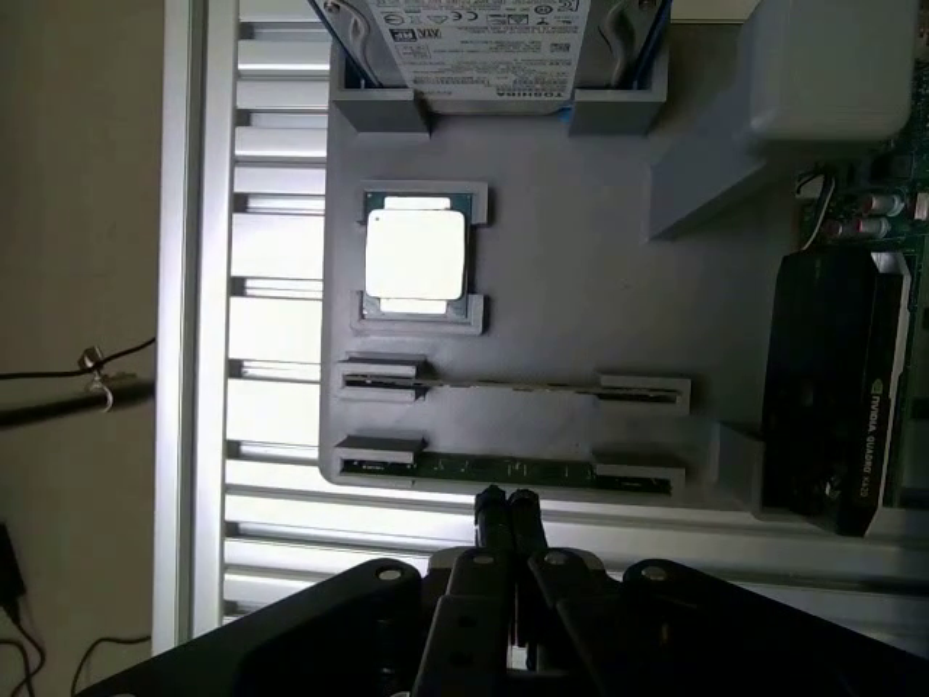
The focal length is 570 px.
> Given a maximum jaw aperture of 2 cm, is the square silver processor at pixel [414, 247] narrow enough to be grasped between the jaws?
a: No
b: Yes
a
> Compared to the square silver processor at pixel [414, 247], which way vertically is the hard drive at pixel [475, 57] in the image, down or up?
a: down
b: up
b
